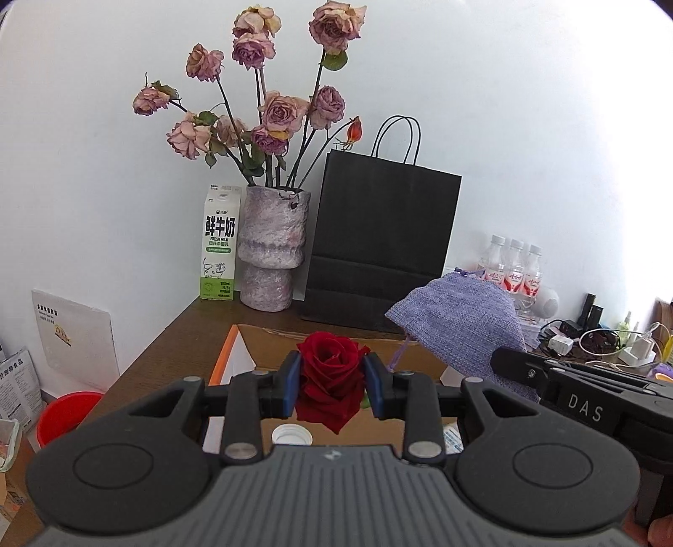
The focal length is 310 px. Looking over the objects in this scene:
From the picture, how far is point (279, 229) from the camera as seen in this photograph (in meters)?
0.558

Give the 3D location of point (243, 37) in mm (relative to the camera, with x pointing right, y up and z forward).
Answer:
(-128, 347, 333)

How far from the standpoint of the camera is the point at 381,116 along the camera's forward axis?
60.1cm

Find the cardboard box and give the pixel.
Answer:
(253, 349)

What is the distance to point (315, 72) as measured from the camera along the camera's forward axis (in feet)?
1.875

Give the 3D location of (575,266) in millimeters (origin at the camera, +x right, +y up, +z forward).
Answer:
(682, 42, 694)

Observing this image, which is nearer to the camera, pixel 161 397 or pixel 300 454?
pixel 300 454

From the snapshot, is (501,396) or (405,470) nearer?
(405,470)

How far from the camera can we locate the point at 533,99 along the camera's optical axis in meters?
0.568

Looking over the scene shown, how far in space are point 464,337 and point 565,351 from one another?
2.067 ft

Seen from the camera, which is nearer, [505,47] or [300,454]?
[300,454]

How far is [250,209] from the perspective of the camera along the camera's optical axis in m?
0.557

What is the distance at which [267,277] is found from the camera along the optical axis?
0.600 m

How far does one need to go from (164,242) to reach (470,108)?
2.584 feet

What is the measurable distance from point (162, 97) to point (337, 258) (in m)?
0.446

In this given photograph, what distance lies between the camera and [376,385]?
108 mm

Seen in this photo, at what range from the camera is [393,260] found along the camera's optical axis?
0.585 m

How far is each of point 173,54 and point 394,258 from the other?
0.721 metres

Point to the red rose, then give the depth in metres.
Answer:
[330,375], 0.137 metres
